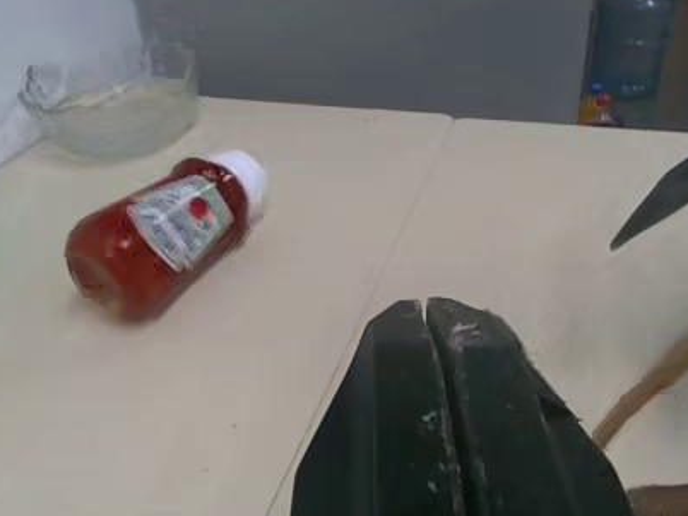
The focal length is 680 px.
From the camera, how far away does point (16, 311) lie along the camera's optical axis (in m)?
0.47

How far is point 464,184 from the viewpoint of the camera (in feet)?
1.77

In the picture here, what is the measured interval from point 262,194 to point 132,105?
0.639 feet

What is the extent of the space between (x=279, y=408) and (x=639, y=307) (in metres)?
0.22

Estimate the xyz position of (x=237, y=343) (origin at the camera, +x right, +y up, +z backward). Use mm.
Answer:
(-64, -53, -417)

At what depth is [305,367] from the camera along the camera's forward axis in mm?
395

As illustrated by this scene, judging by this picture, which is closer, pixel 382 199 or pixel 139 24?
pixel 382 199

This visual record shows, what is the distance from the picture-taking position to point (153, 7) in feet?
2.51

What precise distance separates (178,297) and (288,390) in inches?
4.70

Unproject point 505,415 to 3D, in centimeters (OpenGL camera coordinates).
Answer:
(1.6, -1.6, -6.6)

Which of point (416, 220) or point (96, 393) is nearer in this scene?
point (96, 393)

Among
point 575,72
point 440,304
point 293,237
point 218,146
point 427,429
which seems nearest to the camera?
point 427,429

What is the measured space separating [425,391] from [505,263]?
39.5 cm

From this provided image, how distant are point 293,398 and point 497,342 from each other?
31.1 centimetres

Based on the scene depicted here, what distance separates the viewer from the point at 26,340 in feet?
1.44

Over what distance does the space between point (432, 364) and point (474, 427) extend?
1.0cm

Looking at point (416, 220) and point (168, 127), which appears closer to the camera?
point (416, 220)

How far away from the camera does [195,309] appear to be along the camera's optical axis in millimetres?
447

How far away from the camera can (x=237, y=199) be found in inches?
18.69

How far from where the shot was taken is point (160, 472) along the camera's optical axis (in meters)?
0.35

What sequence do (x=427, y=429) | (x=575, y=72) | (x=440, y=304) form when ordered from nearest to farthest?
(x=427, y=429) → (x=440, y=304) → (x=575, y=72)

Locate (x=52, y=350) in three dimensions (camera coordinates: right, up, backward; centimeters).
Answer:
(-18.1, -5.8, -42.9)

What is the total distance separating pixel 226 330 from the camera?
42.8 centimetres
